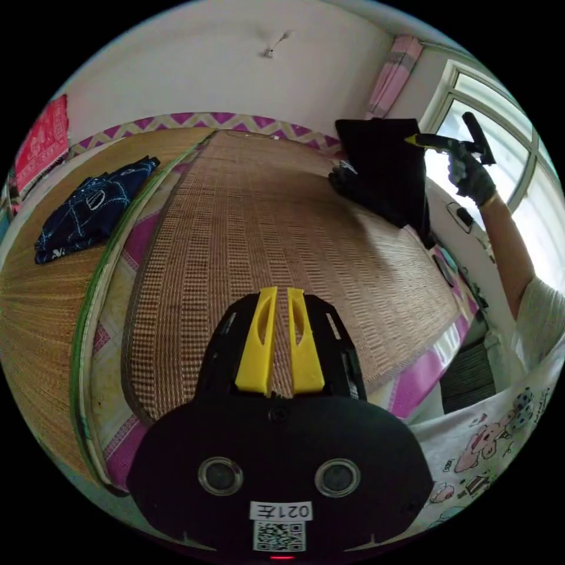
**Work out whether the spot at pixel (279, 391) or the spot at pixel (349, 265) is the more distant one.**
the spot at pixel (349, 265)

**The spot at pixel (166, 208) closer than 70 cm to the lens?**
yes

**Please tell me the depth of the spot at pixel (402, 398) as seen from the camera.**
24.3 cm

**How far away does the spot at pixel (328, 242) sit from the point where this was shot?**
42.4 cm

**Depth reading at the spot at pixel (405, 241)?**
65.6 cm

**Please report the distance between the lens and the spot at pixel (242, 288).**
27.2 cm

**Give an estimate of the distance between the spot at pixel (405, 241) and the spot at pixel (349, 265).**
51.7 cm

